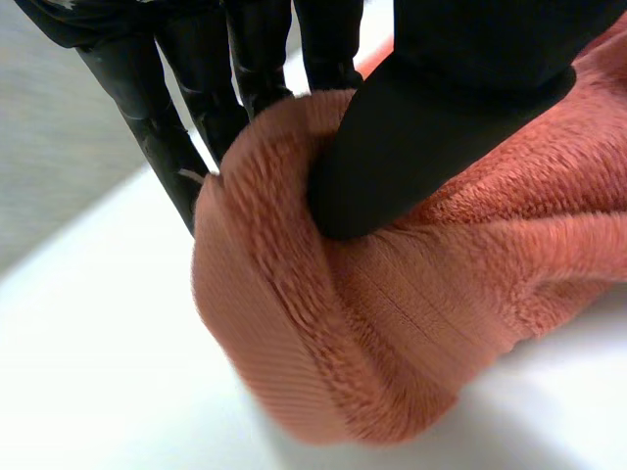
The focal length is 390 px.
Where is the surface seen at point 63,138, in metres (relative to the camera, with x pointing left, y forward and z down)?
(0.331, 0.501, -0.131)

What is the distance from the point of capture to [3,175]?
48.2 cm

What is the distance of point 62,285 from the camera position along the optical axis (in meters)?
0.353

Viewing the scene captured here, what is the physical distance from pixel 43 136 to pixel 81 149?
44mm

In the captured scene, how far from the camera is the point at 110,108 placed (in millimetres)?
518

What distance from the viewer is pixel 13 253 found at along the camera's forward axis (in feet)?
1.683

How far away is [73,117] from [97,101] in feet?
0.119

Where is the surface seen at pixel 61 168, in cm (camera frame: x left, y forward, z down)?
(34.0, 51.2, -9.3)

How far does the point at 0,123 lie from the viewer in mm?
464

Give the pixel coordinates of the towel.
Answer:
(392, 324)

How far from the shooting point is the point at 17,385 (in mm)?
259

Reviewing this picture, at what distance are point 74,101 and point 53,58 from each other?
2.05 inches

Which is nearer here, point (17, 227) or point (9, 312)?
point (9, 312)

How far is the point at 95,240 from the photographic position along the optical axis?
0.403 m

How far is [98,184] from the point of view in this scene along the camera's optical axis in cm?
54.0

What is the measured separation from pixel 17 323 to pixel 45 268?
3.61 inches

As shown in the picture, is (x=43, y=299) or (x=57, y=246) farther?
(x=57, y=246)

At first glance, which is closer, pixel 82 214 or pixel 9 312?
pixel 9 312
